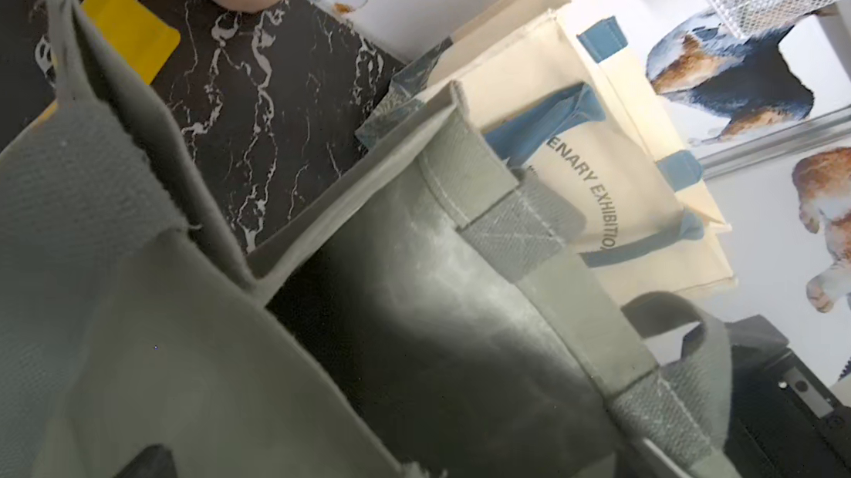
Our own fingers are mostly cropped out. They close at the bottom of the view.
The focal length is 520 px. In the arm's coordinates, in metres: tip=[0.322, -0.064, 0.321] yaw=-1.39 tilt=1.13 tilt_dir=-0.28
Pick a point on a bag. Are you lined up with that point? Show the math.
Bag: at (565, 110)
Going straight down, the gripper lands at: (23, 468)
Error right in the picture ≈ 0.279 m
Error up in the picture ≈ 0.251 m
Picture right, in the arm's axes = (cos(yaw), sin(yaw)) = (cos(-1.39), sin(-1.39)) = (0.180, -0.984)
Picture up, in the arm's axes = (-sin(yaw), cos(yaw)) = (0.984, 0.180)
Move = error right × picture right + error up × picture up = 0.279 × (0.180, -0.984) + 0.251 × (0.984, 0.180) = (0.297, -0.229) m
New position = tip + move = (0.322, -0.064) + (0.297, -0.229) = (0.619, -0.293) m
Distance to move = √(0.297² + (-0.229)²) = 0.375 m
Lined up (within 0.02 m)? 0.375 ≥ 0.02, so no
